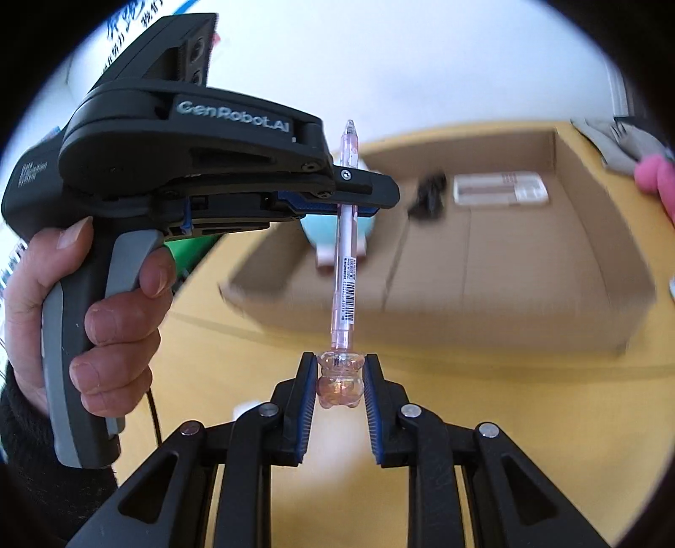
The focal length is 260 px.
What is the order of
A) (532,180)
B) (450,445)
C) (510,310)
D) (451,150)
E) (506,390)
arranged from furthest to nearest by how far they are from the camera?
(451,150) → (532,180) → (506,390) → (510,310) → (450,445)

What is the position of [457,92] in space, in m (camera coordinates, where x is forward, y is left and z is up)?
(0.544, -0.353, 0.597)

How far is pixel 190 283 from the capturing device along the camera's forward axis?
2.021ft

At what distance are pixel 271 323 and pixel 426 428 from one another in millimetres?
284

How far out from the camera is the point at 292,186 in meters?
0.089

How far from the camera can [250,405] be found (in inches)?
10.63

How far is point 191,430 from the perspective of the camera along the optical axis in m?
0.062

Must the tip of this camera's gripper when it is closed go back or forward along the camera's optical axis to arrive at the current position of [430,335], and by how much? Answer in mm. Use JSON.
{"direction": "forward", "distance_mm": 78}

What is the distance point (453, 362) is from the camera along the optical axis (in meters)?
0.207

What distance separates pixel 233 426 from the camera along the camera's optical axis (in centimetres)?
6.6

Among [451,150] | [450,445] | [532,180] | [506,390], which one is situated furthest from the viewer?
[451,150]

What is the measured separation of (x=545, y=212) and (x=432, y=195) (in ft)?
0.570

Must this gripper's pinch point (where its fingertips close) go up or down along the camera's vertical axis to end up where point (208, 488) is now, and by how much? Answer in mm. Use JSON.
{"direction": "down", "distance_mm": 20}

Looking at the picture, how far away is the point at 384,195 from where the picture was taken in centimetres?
12.3

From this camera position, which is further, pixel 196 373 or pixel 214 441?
pixel 196 373

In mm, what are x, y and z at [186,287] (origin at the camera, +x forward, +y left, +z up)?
(613, 409, 11)

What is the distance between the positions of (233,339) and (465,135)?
488 mm

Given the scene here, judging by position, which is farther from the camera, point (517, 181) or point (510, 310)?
point (517, 181)

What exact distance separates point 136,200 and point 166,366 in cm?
47.1

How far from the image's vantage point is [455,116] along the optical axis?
611 millimetres

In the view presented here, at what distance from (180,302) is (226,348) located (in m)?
0.319

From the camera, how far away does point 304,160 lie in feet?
0.248

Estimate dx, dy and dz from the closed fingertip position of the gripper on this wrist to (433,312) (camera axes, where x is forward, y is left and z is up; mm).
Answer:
(42, -64, 22)

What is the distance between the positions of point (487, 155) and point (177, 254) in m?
1.122

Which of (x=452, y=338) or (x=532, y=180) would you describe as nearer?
(x=452, y=338)

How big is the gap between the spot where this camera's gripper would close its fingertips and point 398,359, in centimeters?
12.2

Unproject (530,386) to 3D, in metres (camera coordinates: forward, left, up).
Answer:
(0.158, -0.155, -0.076)
